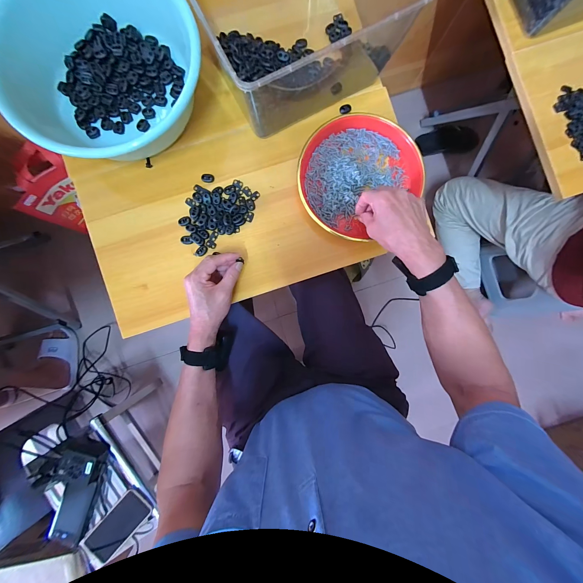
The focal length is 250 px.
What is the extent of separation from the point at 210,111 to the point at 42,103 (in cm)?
25.7

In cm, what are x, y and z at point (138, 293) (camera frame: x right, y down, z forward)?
(-27.6, 0.4, 44.8)

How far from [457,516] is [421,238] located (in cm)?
29.6

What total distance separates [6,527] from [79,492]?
241 mm

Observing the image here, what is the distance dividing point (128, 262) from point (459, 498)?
1.786 ft

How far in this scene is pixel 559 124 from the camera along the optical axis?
1.515ft

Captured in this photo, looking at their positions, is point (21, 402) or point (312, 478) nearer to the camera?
point (312, 478)

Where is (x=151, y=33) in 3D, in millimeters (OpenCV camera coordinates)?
(-241, -444, 426)

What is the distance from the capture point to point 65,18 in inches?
15.11

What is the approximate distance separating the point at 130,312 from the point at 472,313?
0.546 meters

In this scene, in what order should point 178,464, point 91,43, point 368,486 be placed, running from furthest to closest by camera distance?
point 91,43 > point 178,464 > point 368,486

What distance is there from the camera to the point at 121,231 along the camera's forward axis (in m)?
0.434

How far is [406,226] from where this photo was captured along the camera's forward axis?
1.132ft

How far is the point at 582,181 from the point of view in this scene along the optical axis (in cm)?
46.9

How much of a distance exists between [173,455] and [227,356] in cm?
17.2

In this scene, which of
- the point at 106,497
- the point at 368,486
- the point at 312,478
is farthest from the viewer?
the point at 106,497

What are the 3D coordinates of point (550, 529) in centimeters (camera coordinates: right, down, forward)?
(18.4, 16.9, 17.6)

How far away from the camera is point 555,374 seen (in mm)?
925

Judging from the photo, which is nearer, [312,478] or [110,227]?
[312,478]

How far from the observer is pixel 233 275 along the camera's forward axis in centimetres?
40.6

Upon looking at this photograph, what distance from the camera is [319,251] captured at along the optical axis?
1.524ft

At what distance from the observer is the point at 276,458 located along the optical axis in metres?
0.314

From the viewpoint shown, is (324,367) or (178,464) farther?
(324,367)
